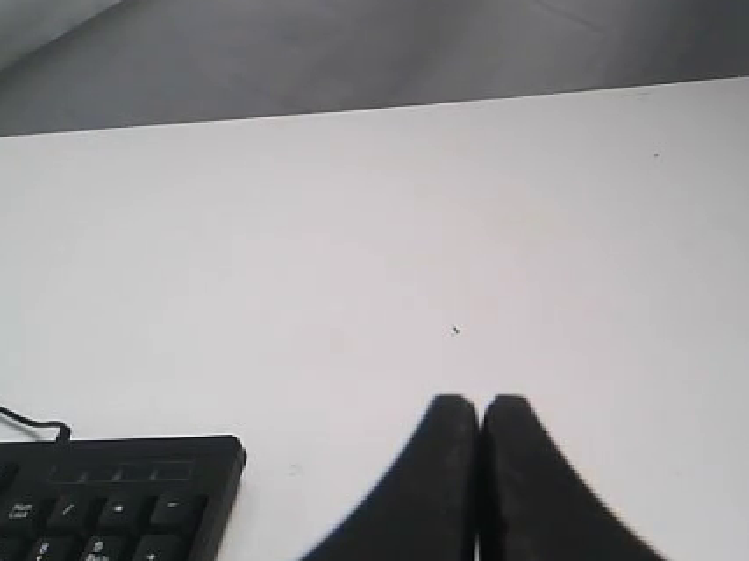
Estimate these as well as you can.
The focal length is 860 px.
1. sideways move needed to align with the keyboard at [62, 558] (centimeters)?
left: 13.8 cm
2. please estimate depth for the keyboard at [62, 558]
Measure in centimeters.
29.6 cm
